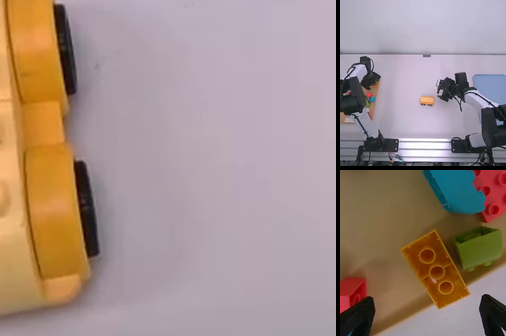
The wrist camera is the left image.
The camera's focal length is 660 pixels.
camera distance the surface at (251, 266) minus the surface at (13, 211): 1.5 inches
camera range to the surface at (328, 113): 8.4 inches
